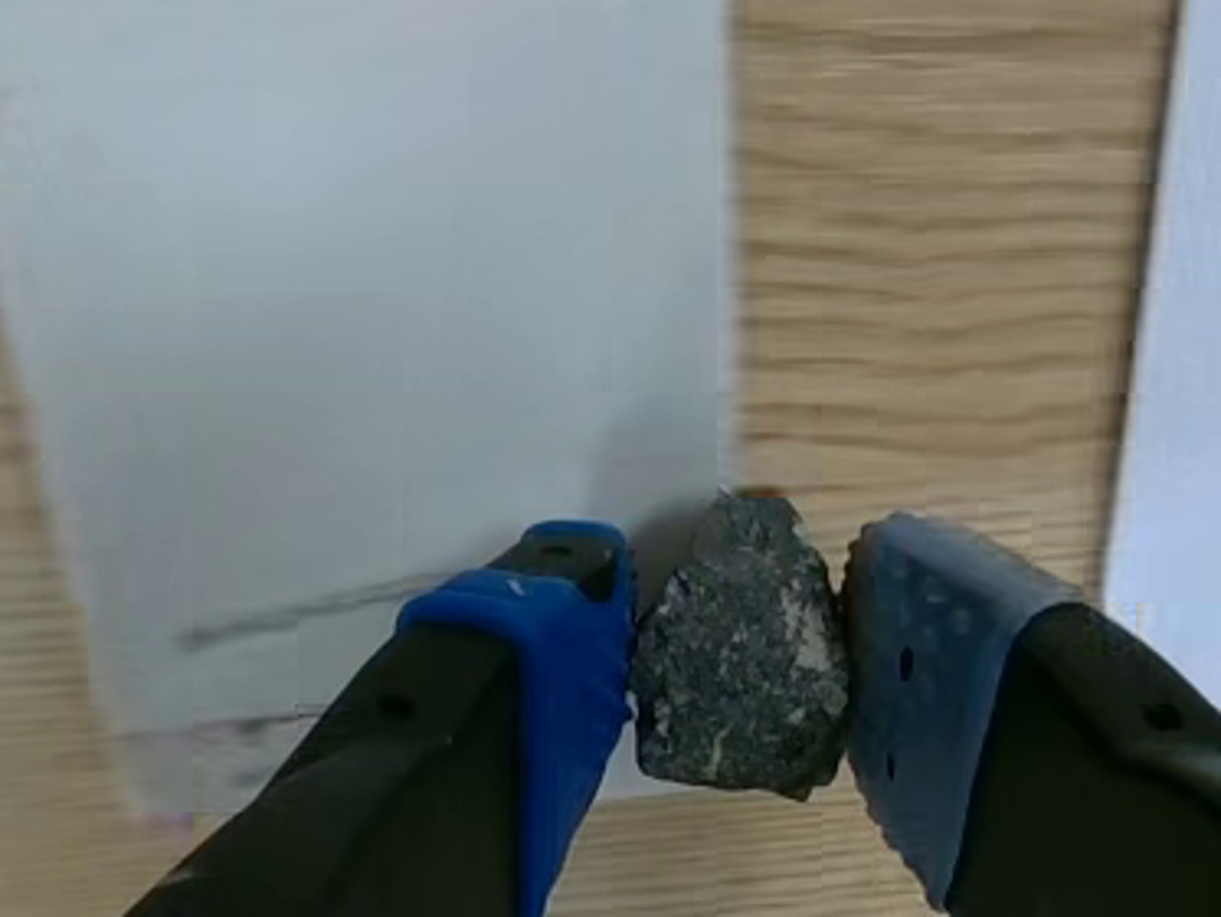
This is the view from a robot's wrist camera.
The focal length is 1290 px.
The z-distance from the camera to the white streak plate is 0.103m.
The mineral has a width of 0.021m.
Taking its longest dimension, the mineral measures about 0.031m.
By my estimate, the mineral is 0.127m from the camera.
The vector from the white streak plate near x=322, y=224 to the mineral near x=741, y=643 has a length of 0.055m.
